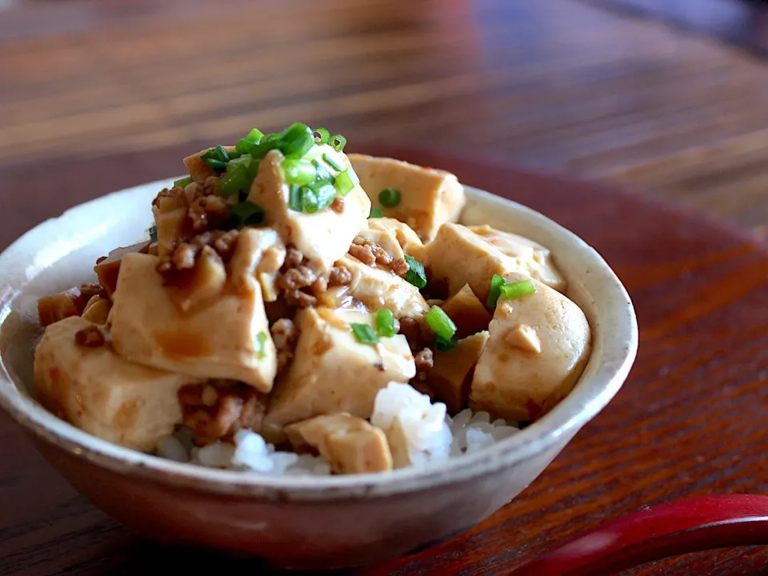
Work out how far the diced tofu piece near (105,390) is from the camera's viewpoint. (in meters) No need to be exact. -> About 0.21 meters.
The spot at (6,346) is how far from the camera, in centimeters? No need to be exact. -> About 24 centimeters.
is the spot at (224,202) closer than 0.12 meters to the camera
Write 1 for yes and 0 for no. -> 0
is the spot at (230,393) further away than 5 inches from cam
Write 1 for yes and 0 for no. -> 1
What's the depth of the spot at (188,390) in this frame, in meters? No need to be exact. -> About 0.22 meters.
